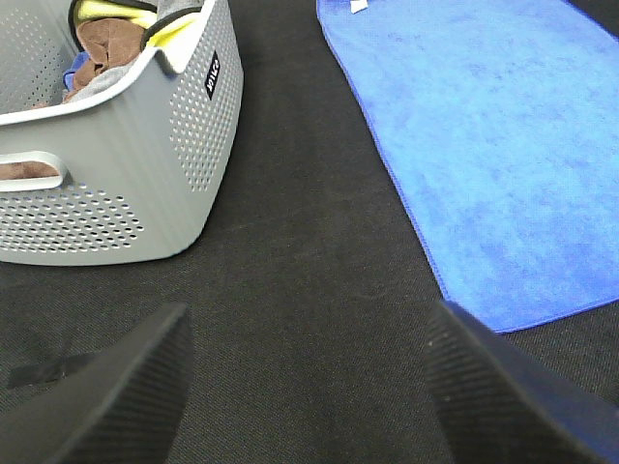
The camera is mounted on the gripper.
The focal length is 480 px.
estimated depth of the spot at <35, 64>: 0.565 m
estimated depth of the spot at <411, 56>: 0.626 m
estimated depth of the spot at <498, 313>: 0.387 m
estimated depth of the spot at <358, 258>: 0.437 m
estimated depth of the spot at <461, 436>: 0.100 m
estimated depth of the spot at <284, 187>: 0.505 m
